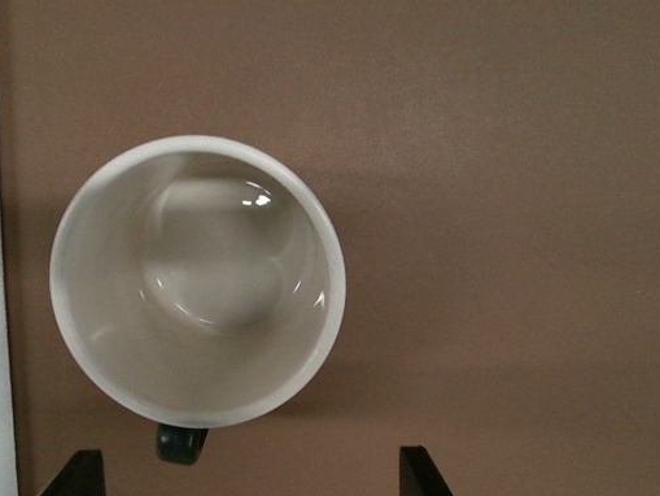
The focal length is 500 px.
[request] What does the white mug measure across? A rough figure will do.
[reply] Around 10 centimeters
[request] Say the depth of the white mug. A rough figure will do.
[reply] Around 25 centimeters
